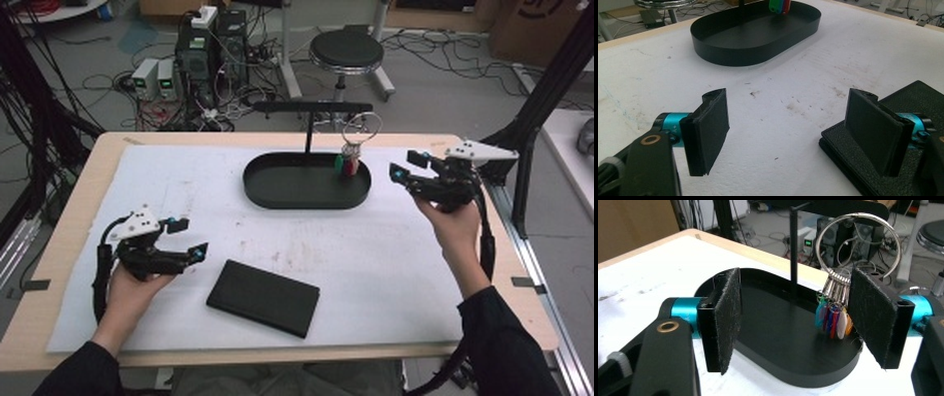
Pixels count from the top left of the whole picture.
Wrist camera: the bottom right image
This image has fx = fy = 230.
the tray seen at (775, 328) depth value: 35.6 cm
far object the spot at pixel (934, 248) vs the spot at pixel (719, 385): The spot at pixel (934, 248)
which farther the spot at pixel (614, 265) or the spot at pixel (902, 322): The spot at pixel (614, 265)
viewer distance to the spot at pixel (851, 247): 166.5 cm
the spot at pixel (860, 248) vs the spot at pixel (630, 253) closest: The spot at pixel (630, 253)
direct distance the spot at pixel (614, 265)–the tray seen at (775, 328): 46.9 cm
